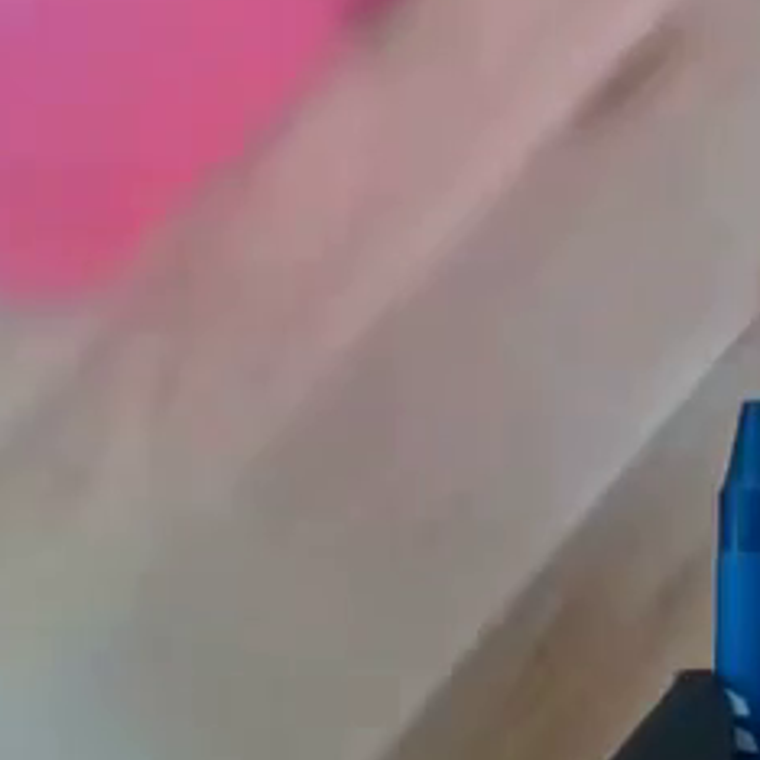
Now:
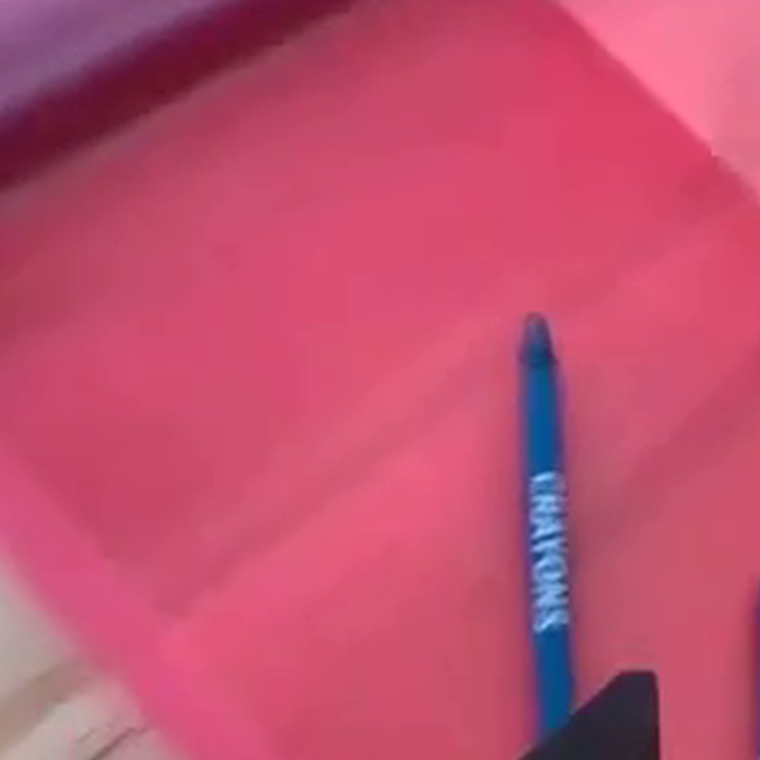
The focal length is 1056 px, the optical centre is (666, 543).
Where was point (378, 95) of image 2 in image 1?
out of view
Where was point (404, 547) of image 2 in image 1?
out of view
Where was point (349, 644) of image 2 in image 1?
out of view
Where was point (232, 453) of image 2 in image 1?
out of view
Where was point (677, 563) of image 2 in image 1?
out of view
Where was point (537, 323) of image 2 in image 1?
out of view
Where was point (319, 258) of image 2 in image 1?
out of view
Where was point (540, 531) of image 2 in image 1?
out of view
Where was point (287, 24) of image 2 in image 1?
out of view
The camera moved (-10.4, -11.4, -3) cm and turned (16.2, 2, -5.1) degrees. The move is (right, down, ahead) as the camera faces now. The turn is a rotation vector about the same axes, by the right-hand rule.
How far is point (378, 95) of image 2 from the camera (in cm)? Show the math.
Match in image 1: out of view, so can't triangulate
Depth ≈ 24.1 cm
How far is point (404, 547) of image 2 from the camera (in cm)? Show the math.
Match in image 1: out of view, so can't triangulate
Depth ≈ 21.0 cm
